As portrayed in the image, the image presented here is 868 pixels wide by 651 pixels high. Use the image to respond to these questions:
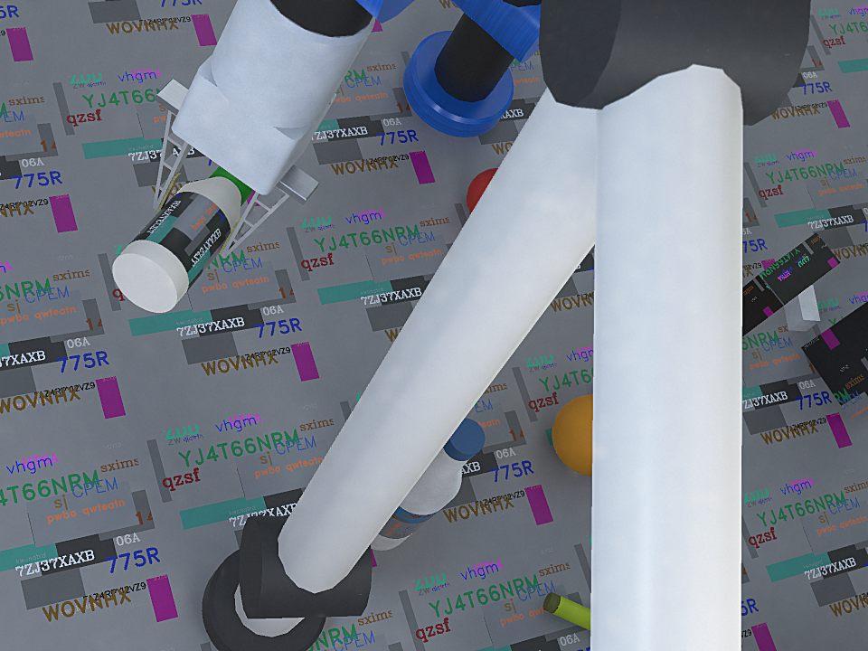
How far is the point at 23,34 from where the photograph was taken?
4.585 ft

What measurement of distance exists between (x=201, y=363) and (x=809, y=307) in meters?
0.67

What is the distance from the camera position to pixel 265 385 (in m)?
1.33

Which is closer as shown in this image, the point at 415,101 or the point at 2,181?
the point at 2,181

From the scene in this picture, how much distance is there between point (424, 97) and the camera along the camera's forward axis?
4.886ft

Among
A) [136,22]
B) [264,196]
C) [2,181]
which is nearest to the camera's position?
[264,196]

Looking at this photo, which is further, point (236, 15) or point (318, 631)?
point (318, 631)

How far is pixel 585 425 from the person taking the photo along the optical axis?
4.443ft

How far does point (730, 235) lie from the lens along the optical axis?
58.0cm

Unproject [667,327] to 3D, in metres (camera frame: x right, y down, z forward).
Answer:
(0.093, 0.001, 0.569)

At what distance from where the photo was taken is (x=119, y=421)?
1.27m

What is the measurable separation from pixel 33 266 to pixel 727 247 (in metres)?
0.87

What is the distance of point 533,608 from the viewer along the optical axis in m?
1.33

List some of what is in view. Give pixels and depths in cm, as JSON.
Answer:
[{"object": "block", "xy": [802, 311], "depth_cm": 154.8}]

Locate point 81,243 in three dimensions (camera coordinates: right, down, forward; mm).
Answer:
(-327, -76, 1330)

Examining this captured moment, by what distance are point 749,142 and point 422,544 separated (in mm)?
653

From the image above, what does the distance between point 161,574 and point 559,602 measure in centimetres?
36.6

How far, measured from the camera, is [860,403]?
5.004ft
